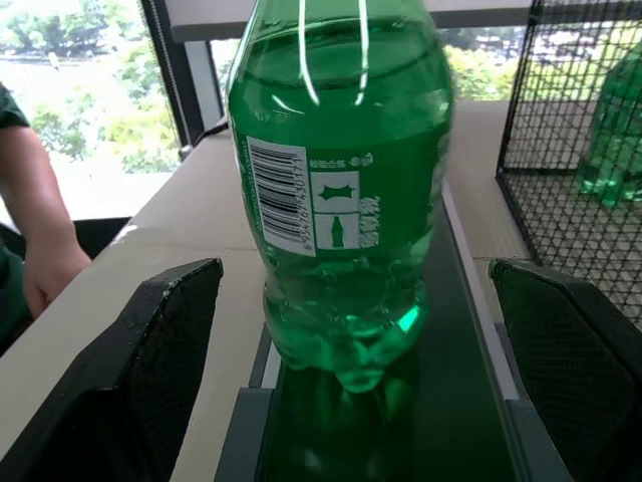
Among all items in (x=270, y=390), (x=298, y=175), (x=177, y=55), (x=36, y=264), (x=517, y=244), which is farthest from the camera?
(x=177, y=55)

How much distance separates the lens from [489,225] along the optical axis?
1.113 ft

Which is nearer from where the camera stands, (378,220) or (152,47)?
(378,220)

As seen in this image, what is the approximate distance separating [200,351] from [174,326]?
15mm

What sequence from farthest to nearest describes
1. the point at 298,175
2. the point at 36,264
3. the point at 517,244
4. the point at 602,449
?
1. the point at 36,264
2. the point at 517,244
3. the point at 298,175
4. the point at 602,449

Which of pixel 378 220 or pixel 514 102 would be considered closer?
pixel 378 220

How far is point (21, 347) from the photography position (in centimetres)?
28.1

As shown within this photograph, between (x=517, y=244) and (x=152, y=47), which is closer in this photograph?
(x=517, y=244)

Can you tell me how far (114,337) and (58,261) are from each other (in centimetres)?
52.4

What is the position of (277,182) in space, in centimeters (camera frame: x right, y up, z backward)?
(-1.1, 1.5, -10.1)

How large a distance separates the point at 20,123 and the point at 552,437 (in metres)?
0.72

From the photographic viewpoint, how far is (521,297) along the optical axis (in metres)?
0.09

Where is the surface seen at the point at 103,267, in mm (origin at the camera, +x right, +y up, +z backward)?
(-197, -23, -353)

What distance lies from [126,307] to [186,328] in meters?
0.01

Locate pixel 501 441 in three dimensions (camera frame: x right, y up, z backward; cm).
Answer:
(5.8, -6.5, -12.7)

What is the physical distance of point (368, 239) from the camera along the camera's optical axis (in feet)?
0.35

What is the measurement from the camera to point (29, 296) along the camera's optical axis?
48.9cm

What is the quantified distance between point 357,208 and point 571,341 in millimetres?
54

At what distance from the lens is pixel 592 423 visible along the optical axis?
0.205 feet

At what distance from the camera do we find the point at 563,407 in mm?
71

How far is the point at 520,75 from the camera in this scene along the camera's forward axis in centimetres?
32.9

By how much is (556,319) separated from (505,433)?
0.247 feet

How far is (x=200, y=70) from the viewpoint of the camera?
831 millimetres
